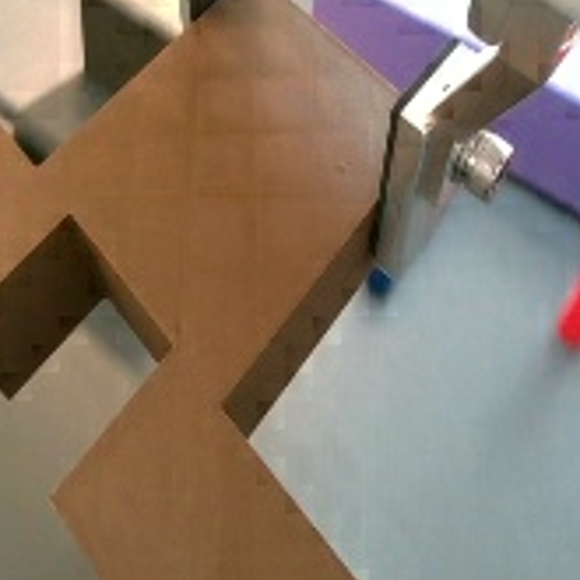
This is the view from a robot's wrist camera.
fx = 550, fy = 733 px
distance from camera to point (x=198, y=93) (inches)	5.4
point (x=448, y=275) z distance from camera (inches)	11.6
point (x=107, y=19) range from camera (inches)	11.6
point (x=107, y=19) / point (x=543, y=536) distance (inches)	11.2
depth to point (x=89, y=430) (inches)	8.2
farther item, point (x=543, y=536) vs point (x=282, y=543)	point (x=543, y=536)
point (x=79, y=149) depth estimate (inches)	5.1
